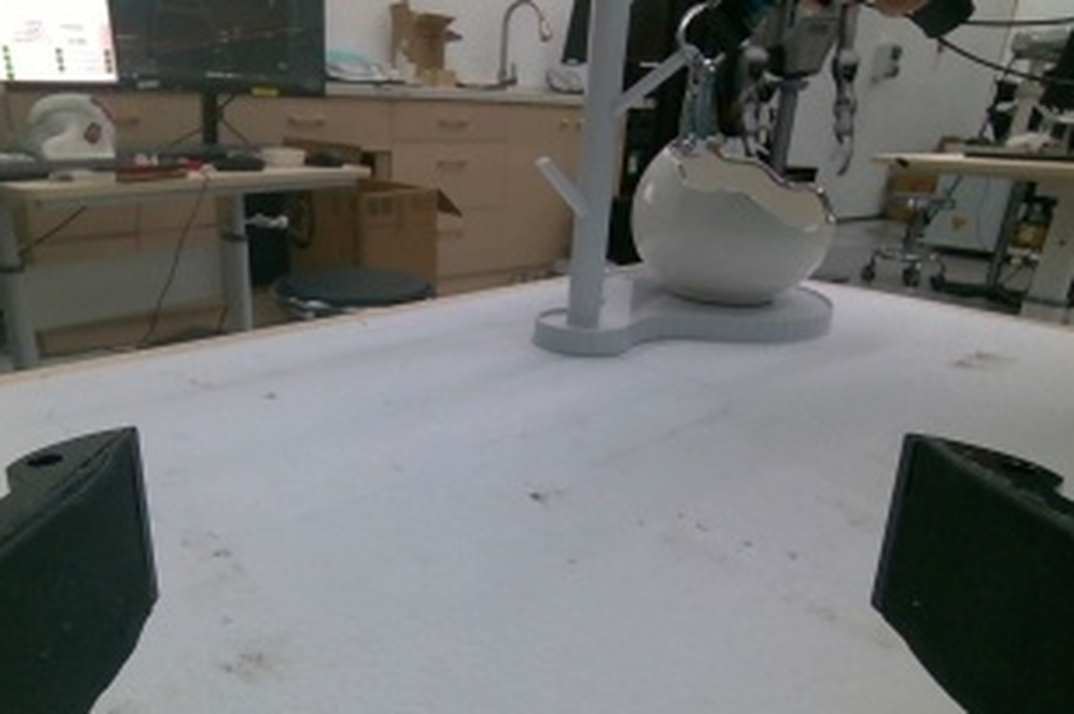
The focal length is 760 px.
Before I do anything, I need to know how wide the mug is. about 130 mm
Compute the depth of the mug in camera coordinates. about 483 mm
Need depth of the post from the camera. about 429 mm
